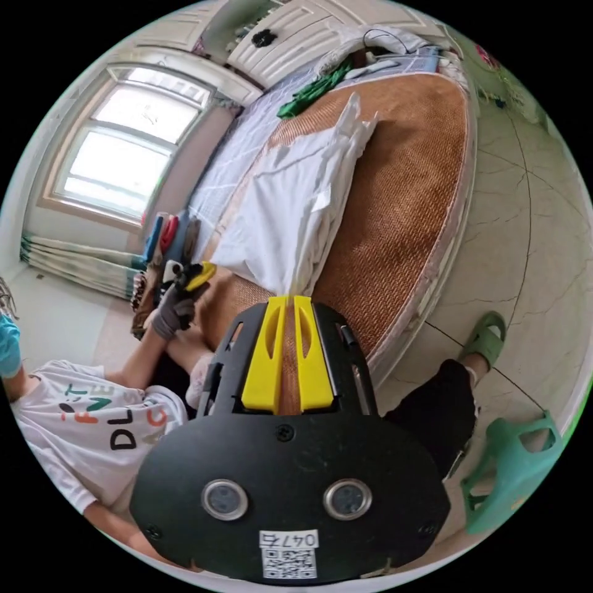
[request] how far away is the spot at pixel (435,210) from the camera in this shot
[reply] 16.0 centimeters
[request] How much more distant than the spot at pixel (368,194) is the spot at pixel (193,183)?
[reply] 162.4 centimeters
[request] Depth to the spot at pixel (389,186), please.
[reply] 20.5 centimeters
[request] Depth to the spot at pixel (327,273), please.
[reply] 25.0 centimeters
